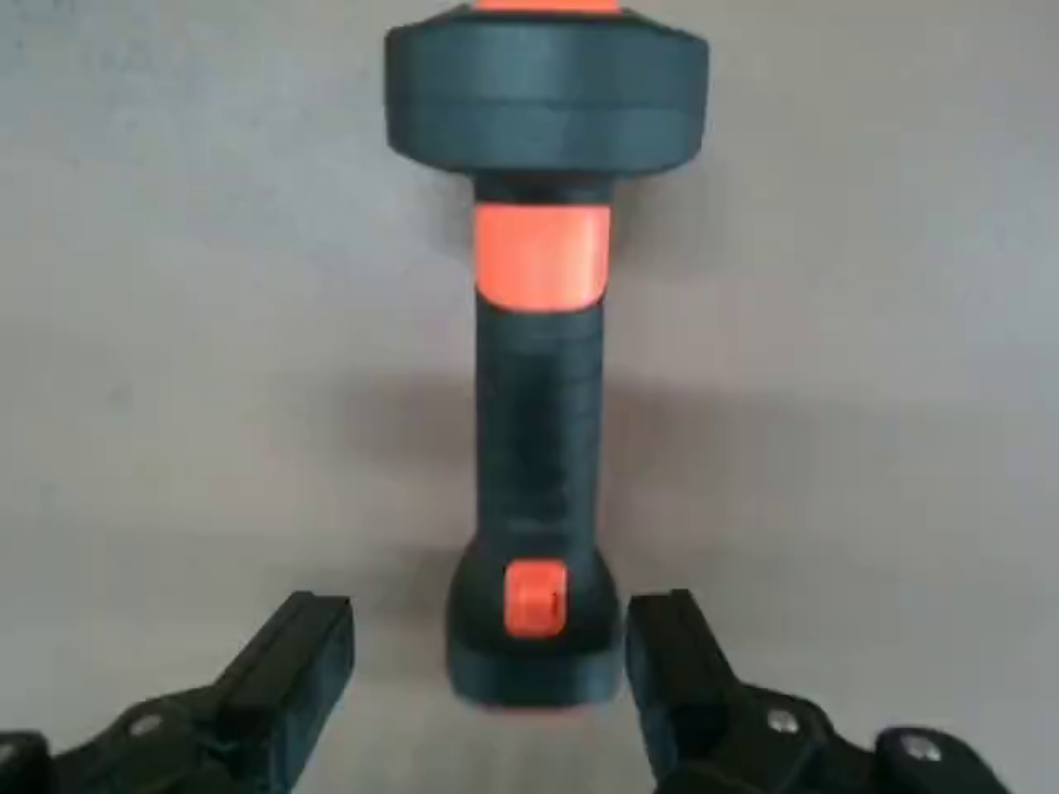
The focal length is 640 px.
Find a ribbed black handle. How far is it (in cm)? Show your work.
Location: (538, 359)
Opposite edges: (540, 313), (540, 536)
Apparent span = 536 - 313 = 223 px
True span ~ 5.4 cm
Distance = focal length * true span / apparent span = 640 * 5.4 / 223 = 15.5 cm
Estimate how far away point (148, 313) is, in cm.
21.2
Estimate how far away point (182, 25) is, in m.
0.198
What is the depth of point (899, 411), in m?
0.222
